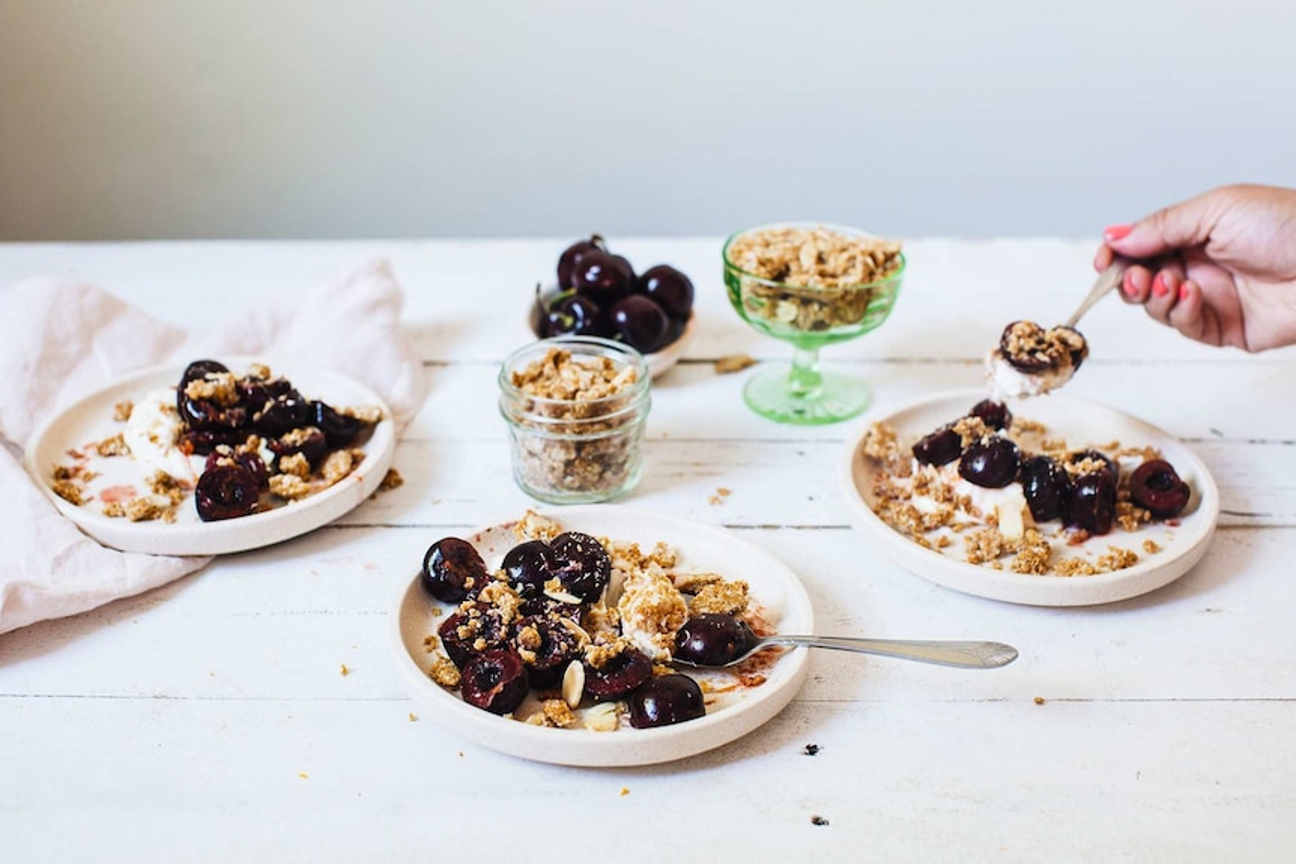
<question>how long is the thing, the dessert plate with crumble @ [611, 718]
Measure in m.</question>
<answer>0.175 metres</answer>
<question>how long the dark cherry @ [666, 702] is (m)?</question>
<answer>0.030 metres</answer>
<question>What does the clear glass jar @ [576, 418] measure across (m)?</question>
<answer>0.071 metres</answer>
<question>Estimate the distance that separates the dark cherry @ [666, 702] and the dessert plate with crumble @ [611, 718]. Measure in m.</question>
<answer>0.025 metres</answer>
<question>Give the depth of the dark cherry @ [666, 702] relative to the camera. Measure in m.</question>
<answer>0.775 metres</answer>
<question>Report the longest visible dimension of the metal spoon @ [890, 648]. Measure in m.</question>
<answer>0.144 metres</answer>
